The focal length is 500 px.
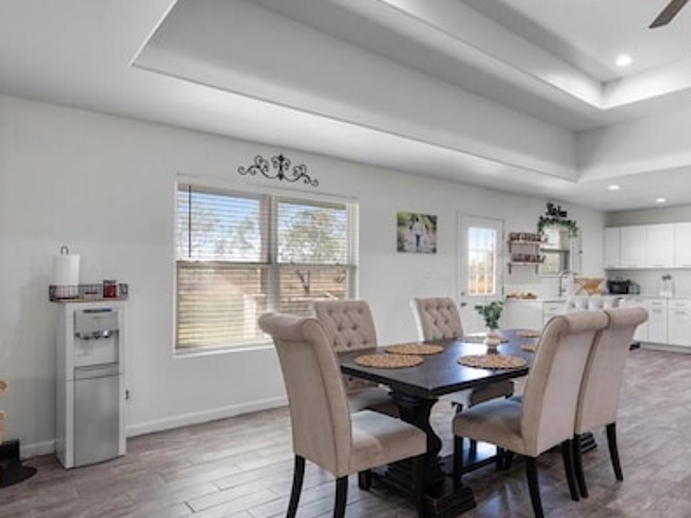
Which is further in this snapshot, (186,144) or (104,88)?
(186,144)

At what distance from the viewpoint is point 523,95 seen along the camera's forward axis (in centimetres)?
447

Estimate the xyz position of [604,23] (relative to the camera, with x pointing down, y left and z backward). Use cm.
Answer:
(-174, -192, -347)

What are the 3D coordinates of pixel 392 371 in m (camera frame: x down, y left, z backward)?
(0.59, -0.26, -2.60)

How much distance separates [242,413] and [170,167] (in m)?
2.12

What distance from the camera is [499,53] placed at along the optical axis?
3.55 meters

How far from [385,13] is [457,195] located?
3.19 m

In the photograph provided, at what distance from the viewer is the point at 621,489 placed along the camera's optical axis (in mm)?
2652

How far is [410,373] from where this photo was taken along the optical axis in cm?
256

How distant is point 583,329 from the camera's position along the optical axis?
226cm

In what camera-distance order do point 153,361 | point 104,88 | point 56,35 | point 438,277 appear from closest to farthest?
point 56,35, point 104,88, point 153,361, point 438,277

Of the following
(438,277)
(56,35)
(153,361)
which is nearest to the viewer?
(56,35)

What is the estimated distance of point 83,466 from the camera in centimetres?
339

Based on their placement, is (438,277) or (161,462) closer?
(161,462)

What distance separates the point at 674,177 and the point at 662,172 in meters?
0.44

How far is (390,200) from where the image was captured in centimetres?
536

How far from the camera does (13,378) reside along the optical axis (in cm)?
360

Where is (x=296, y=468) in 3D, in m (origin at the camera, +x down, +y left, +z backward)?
(1.04, 0.22, -2.53)

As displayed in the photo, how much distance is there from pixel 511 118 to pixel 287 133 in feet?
7.61

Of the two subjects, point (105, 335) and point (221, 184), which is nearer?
point (105, 335)

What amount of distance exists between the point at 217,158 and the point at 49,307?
162 centimetres

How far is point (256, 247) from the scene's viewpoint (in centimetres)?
461

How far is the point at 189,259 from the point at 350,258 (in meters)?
1.56
